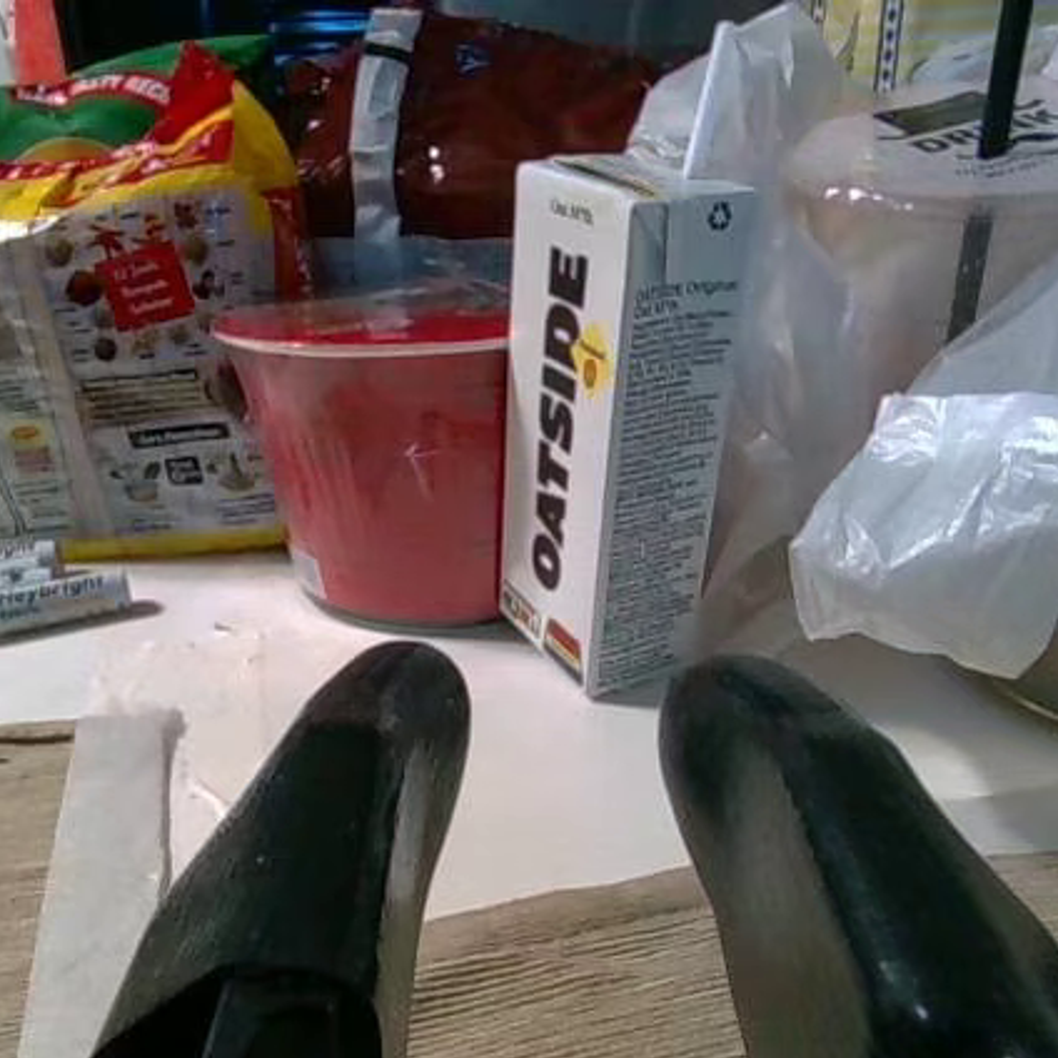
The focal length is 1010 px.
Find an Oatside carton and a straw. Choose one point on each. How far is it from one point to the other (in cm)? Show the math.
Oatside carton: pixel (617, 412), depth ≈ 21.1 cm
Straw: pixel (1004, 93), depth ≈ 20.4 cm
Gap across the image ≈ 10.2 cm
Depth gap = 21.1 − 20.4 = 0.7 cm
Distance = √(gap across the image² + depth gap²) = √(10.2² + 0.7²) = 10.2 cm
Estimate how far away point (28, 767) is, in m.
0.23
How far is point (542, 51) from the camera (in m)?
0.34
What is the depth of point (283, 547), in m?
0.35
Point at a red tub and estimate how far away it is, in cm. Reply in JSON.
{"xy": [385, 452], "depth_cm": 26.0}
